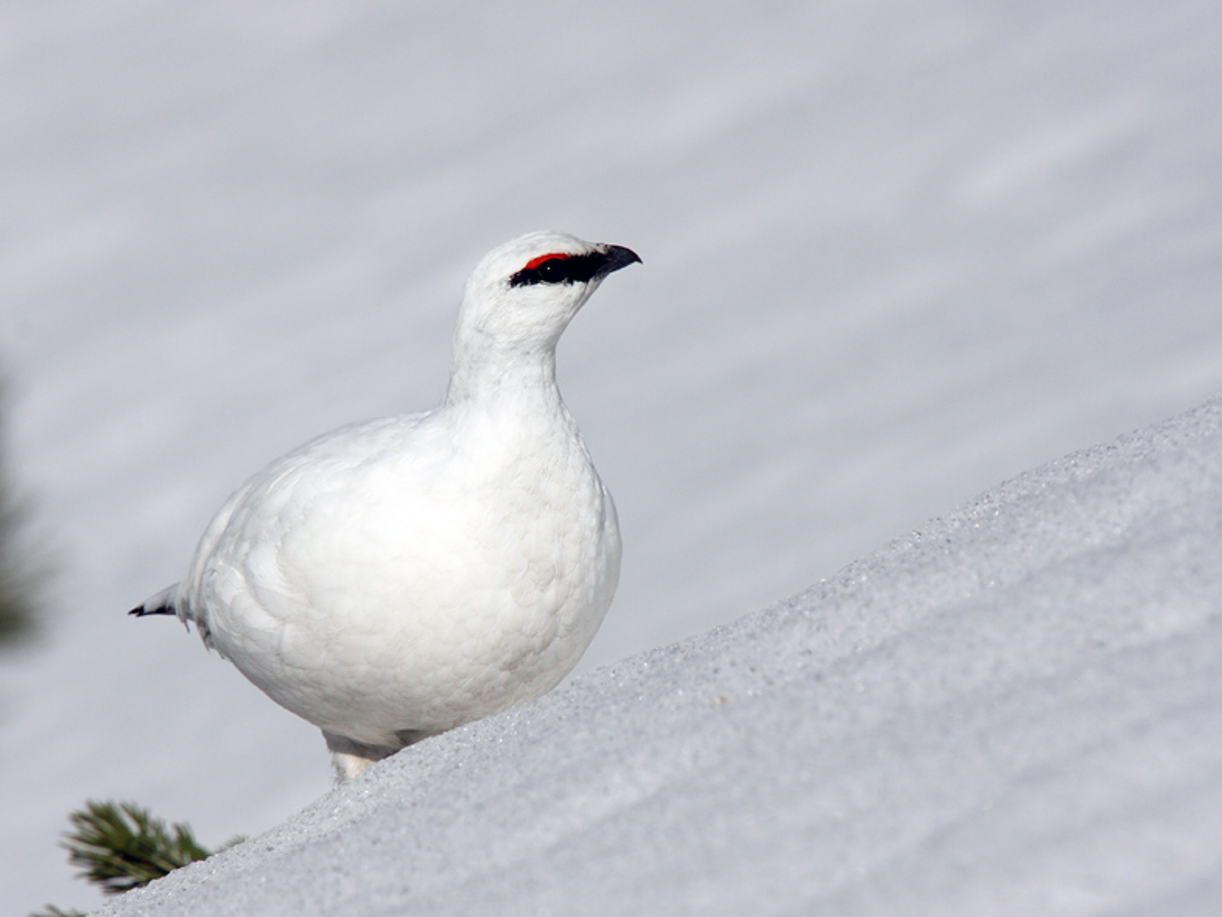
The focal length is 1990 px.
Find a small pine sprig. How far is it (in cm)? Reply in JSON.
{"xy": [128, 846], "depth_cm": 101.3}
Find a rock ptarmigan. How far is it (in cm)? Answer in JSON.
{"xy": [427, 536], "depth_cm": 95.6}
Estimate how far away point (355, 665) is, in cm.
96.7
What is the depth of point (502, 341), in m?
0.99
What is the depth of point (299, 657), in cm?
99.2
